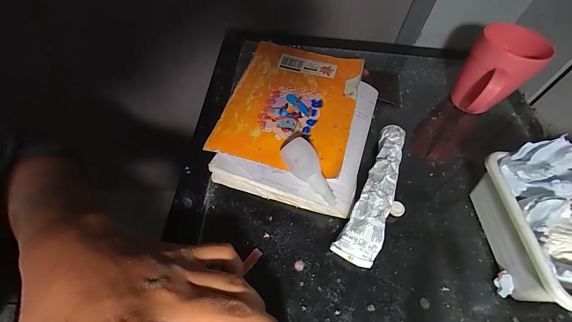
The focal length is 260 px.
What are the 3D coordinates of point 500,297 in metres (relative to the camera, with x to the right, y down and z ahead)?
(0.201, 0.128, 0.247)

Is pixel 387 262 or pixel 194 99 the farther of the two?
pixel 194 99

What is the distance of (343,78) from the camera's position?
0.38 meters

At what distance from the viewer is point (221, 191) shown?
29.3cm

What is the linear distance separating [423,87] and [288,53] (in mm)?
219

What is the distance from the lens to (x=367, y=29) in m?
0.58

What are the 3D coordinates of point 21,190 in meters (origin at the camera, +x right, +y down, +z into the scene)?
(-0.248, 0.028, 0.248)

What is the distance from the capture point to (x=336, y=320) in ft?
0.75

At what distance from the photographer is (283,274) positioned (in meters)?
0.25

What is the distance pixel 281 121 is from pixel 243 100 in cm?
6.0

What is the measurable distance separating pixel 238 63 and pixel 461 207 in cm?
36.3

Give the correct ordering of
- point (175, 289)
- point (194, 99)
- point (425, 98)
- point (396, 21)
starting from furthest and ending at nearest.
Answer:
1. point (194, 99)
2. point (396, 21)
3. point (425, 98)
4. point (175, 289)

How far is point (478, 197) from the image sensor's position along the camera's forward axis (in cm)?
28.7

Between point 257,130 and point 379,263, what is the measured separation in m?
0.20

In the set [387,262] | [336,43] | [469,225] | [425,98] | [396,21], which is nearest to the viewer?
[387,262]

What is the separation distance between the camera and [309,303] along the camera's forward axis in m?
0.23

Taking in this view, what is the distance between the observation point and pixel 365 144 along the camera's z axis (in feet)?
1.09

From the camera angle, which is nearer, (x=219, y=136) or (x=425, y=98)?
(x=219, y=136)

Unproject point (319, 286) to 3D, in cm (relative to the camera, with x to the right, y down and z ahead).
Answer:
(3.1, 11.5, 24.3)

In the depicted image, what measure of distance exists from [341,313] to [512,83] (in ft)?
1.09

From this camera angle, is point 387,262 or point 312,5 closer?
point 387,262

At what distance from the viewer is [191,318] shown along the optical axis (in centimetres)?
16.2

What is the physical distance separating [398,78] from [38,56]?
712mm
